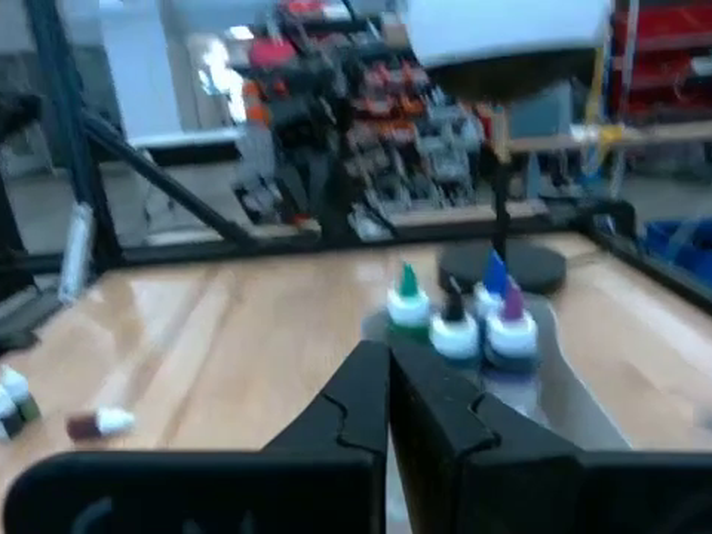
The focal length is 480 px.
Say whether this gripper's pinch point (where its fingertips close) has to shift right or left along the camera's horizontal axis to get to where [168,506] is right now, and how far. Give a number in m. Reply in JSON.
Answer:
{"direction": "left", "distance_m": 0.021}

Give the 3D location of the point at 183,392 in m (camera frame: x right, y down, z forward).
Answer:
(-0.152, 0.110, 0.415)

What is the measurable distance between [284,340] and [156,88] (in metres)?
4.75

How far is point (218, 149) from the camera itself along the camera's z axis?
3.75 m

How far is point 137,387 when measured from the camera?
42.4 cm

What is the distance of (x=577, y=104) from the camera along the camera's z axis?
2126 mm

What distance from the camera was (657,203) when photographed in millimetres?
3281

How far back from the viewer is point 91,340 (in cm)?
51.4

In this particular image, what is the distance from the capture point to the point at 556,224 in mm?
715

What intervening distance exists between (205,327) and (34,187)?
15.846ft

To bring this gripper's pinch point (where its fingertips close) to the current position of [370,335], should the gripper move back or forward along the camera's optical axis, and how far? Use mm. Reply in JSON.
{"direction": "forward", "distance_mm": 240}

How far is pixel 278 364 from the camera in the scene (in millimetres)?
446

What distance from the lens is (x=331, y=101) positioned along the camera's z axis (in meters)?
0.55

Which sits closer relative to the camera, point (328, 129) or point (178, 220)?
point (328, 129)

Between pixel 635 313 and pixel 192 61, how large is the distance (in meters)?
4.82

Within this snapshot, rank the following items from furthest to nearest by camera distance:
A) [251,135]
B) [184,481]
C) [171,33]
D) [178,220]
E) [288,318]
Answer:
[171,33]
[178,220]
[251,135]
[288,318]
[184,481]

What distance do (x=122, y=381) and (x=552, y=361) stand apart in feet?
1.21

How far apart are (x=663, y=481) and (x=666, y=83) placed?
4482 mm

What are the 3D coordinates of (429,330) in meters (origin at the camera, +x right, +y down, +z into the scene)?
(0.050, 0.043, 0.329)

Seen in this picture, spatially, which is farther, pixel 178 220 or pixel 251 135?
pixel 178 220

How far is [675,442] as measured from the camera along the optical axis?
32.2cm

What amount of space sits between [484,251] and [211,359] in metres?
0.35

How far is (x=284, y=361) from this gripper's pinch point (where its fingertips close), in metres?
0.36

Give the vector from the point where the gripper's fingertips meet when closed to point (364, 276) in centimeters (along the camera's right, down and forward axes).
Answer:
(0.3, -0.6, 52.2)

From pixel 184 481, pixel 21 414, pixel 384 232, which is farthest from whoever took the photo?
pixel 384 232

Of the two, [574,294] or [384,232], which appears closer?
[574,294]

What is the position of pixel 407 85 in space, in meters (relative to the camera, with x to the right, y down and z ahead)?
(0.215, -0.774, 2.051)
